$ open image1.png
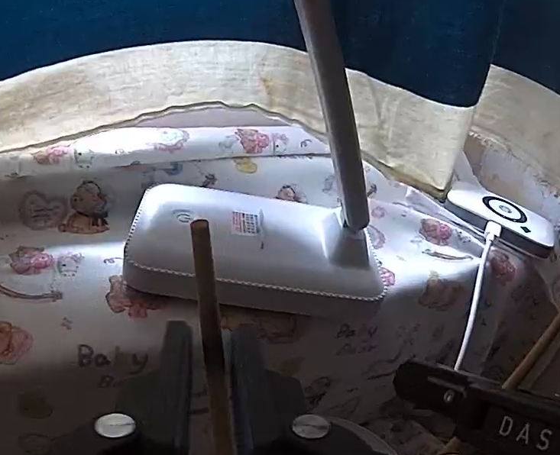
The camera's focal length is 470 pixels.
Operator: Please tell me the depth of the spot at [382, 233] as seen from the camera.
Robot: 31.5 cm
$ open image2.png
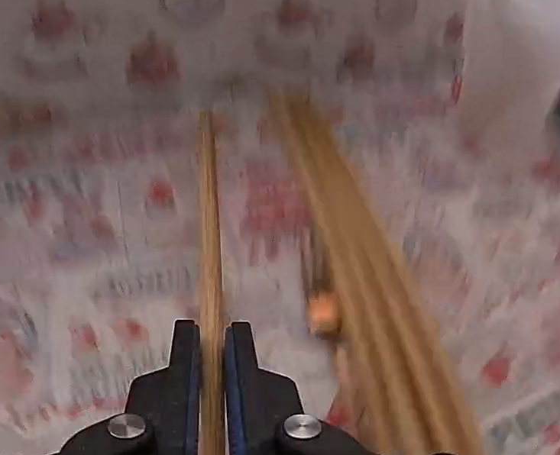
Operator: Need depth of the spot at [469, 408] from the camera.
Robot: 14.9 cm
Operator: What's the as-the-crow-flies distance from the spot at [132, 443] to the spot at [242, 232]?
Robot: 13.2 cm
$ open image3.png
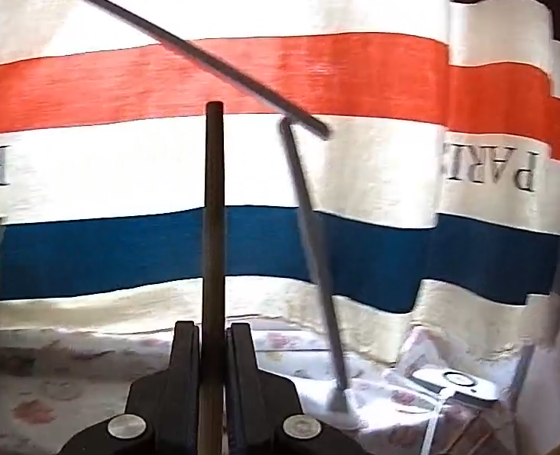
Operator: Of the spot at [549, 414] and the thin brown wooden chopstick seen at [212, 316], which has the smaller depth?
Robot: the thin brown wooden chopstick seen at [212, 316]
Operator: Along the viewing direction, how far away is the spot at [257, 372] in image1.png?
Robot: 9.6 cm
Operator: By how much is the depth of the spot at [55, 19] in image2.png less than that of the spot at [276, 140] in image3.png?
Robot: 18.6 cm
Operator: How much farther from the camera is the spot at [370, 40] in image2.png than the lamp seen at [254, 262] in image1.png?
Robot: 6.1 cm
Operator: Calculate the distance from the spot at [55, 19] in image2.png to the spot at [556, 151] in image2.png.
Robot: 30.4 cm
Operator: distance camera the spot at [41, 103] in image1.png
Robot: 21.8 cm
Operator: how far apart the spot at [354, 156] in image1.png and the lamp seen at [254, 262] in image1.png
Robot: 6.7 cm
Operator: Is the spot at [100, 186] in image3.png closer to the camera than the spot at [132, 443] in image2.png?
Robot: no
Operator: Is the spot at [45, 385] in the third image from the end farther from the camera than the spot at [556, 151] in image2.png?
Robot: no
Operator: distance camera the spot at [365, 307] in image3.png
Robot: 36.0 cm
